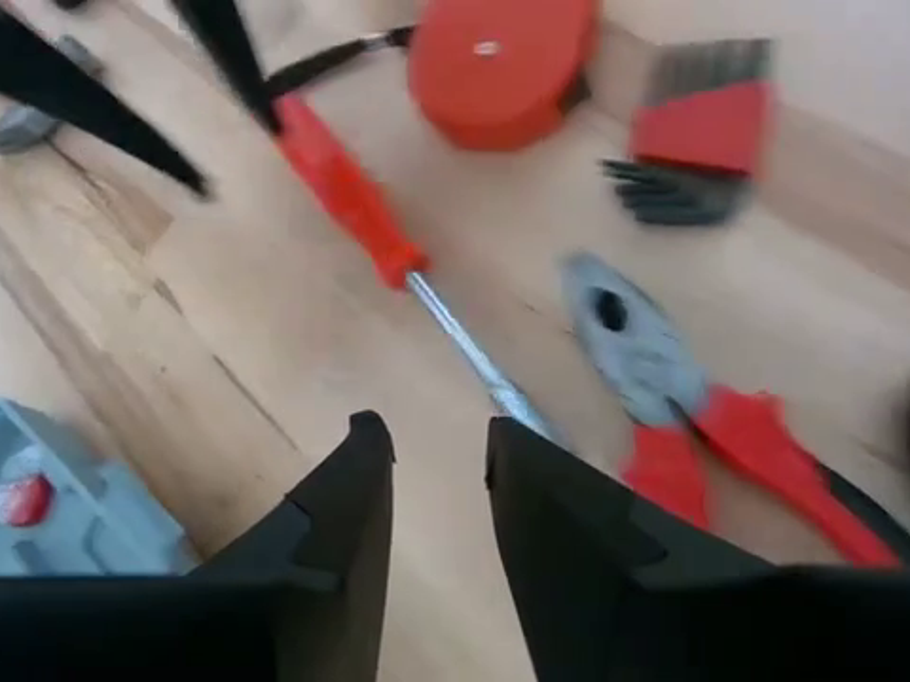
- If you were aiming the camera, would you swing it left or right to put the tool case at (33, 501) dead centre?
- left
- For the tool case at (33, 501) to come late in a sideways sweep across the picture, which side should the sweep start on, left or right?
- right
